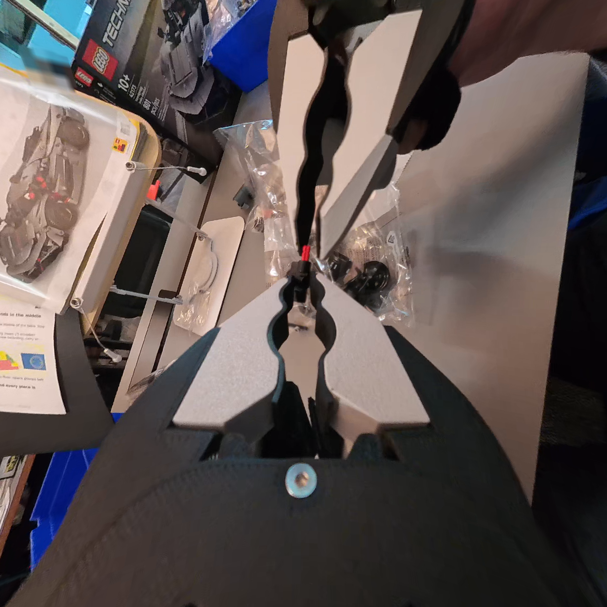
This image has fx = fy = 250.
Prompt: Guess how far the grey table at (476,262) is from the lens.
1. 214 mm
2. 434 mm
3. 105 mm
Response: 1

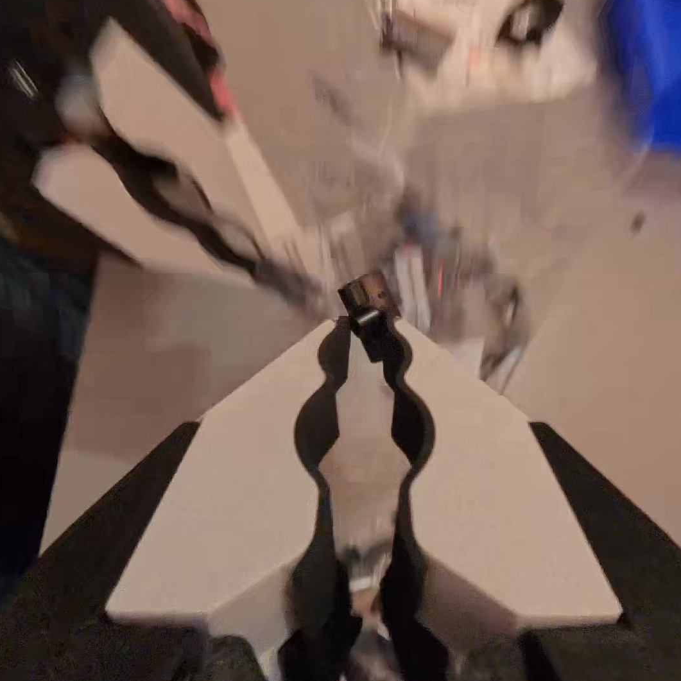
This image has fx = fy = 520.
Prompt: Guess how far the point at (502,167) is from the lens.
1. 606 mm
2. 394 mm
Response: 2

